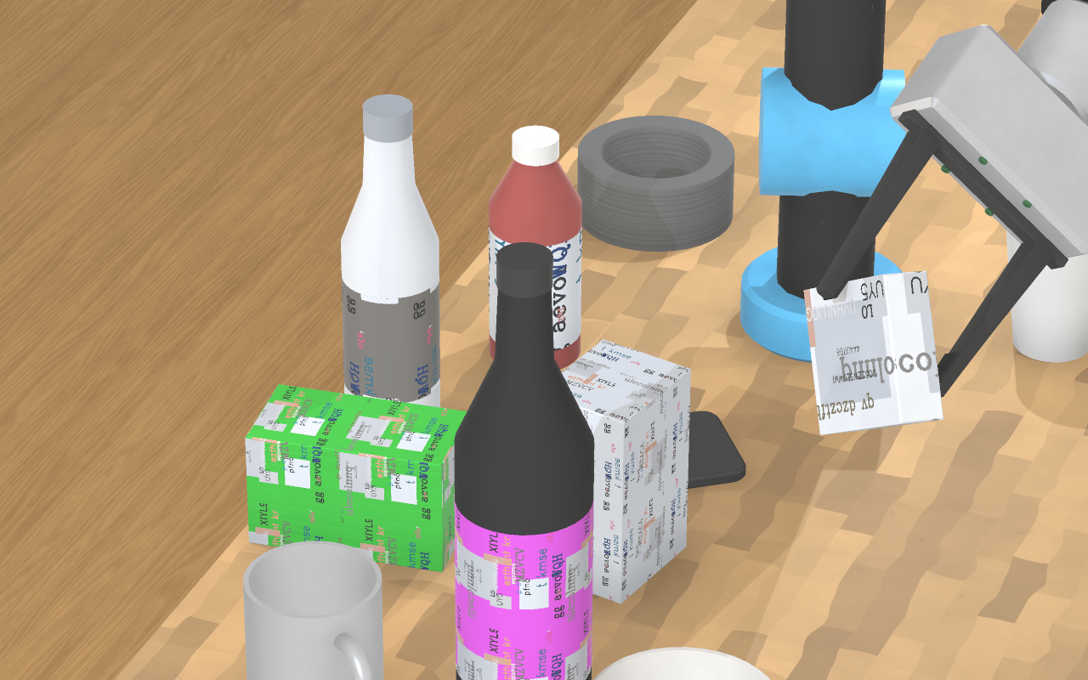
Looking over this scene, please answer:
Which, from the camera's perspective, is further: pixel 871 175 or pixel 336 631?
pixel 871 175

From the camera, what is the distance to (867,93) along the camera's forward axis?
2.605m

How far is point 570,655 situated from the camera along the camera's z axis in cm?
227.5

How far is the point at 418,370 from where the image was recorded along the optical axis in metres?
2.543

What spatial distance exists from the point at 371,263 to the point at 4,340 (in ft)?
5.797

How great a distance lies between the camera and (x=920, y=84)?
213.8 cm

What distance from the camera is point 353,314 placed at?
252.8cm

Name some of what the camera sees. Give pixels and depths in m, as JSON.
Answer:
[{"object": "bottle", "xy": [390, 269], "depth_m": 2.500}]

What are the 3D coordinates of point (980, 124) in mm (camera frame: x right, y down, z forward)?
(224, -111, 2121)

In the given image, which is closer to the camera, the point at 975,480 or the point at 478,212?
the point at 975,480

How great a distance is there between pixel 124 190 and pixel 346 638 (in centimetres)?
227.4

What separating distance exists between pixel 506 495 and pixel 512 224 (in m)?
0.425

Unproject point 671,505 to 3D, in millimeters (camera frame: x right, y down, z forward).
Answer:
(76, 98, 2451)

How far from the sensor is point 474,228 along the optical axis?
4.416 meters

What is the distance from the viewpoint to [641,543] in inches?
95.72

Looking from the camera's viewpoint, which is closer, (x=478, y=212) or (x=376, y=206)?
(x=376, y=206)

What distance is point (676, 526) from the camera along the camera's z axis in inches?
97.02

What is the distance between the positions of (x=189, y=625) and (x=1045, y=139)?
60.4cm
